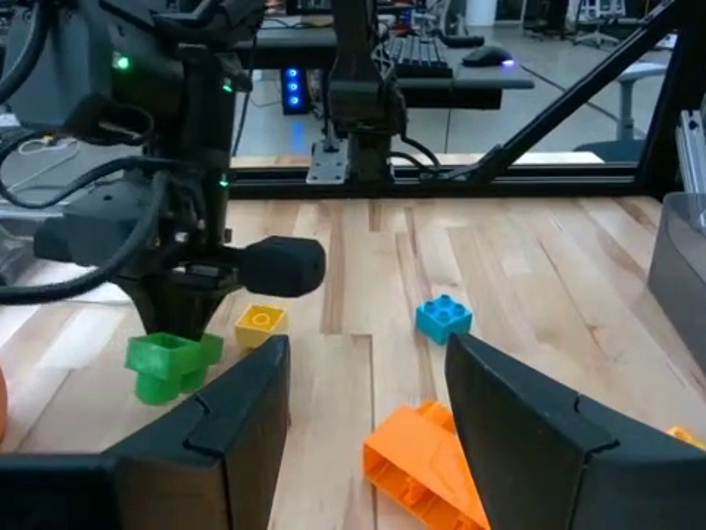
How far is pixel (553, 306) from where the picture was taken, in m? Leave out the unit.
0.419
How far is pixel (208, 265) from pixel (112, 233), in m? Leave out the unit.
0.061
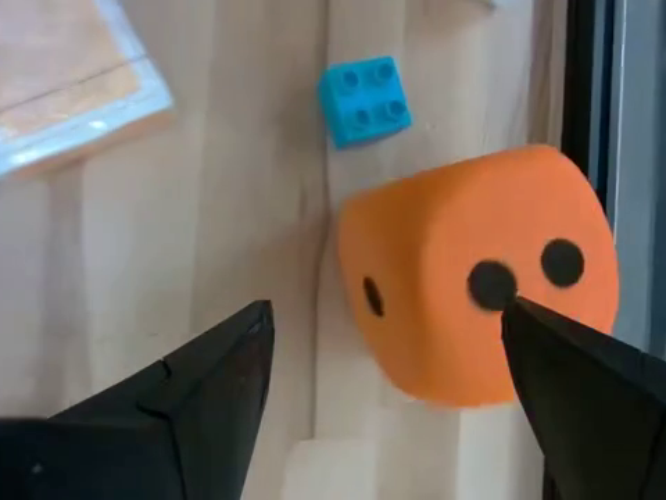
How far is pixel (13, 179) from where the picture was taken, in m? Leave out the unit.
0.177
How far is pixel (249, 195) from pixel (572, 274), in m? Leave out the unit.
0.132
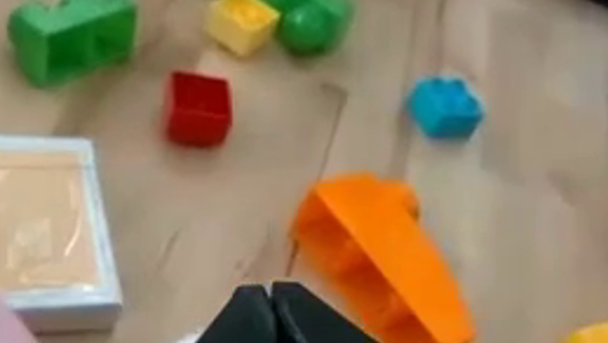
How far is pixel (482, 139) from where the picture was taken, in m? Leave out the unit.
0.484
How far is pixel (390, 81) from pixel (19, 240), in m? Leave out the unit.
0.279
